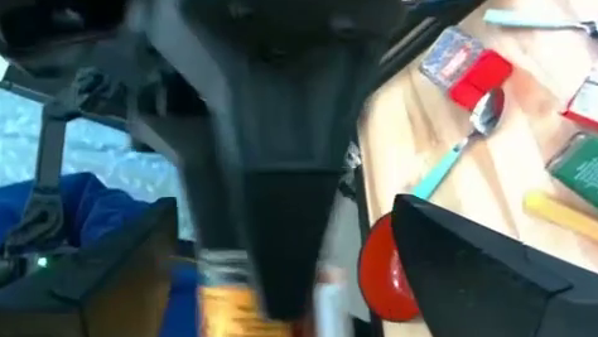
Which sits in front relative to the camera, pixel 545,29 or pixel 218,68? pixel 218,68
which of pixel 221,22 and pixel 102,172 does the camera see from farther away pixel 102,172
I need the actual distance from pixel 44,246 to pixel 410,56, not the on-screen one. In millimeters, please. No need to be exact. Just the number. 592
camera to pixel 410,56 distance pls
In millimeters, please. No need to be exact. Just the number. 610
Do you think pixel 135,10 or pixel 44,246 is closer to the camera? pixel 135,10
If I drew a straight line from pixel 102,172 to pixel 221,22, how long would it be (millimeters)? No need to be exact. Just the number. 2633
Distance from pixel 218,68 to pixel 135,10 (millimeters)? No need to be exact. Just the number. 58
